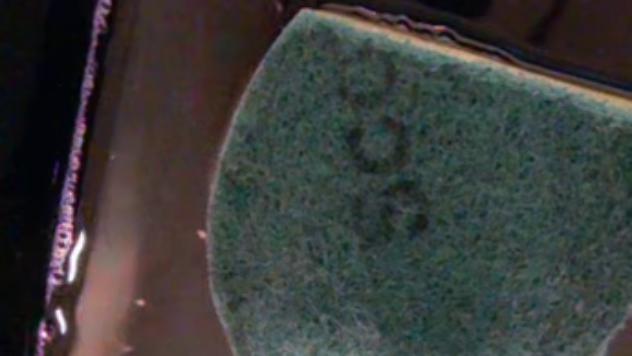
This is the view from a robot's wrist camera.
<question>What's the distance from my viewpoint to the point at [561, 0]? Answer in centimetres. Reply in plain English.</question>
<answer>Around 9.5 centimetres.</answer>
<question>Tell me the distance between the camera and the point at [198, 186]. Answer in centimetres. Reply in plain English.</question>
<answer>Roughly 11.1 centimetres from the viewpoint.</answer>
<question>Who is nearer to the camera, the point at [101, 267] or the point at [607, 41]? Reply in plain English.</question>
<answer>Looks like the point at [607, 41].</answer>
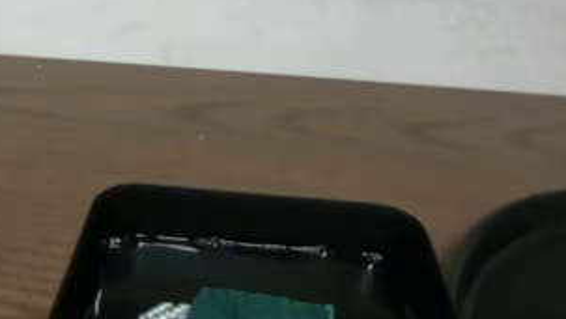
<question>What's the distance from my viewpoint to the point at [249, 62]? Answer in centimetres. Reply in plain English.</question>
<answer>Around 59.8 centimetres.</answer>
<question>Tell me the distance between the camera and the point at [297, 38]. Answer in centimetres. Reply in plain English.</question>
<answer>Roughly 58.7 centimetres from the viewpoint.</answer>
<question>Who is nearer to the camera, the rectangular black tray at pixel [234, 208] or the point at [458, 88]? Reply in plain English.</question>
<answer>Looks like the rectangular black tray at pixel [234, 208].</answer>
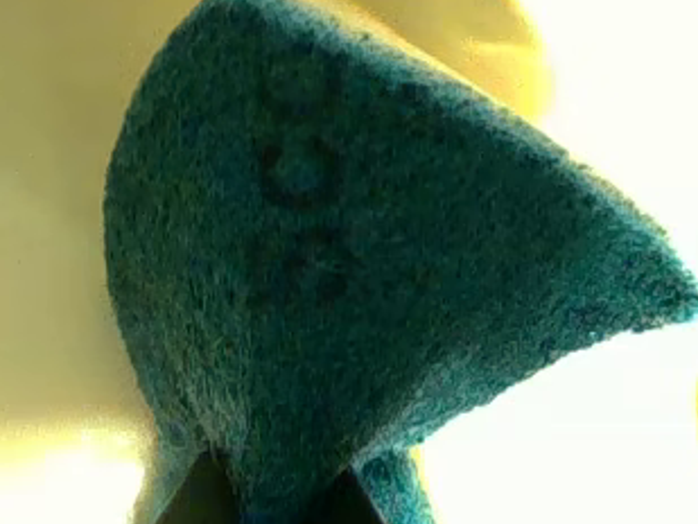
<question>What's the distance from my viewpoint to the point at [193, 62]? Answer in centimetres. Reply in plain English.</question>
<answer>Around 8.1 centimetres.</answer>
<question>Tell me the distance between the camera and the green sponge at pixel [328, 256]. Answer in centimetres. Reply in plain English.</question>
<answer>Roughly 8.1 centimetres from the viewpoint.</answer>
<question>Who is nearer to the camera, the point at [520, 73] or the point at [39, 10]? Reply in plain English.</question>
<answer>Looks like the point at [39, 10].</answer>
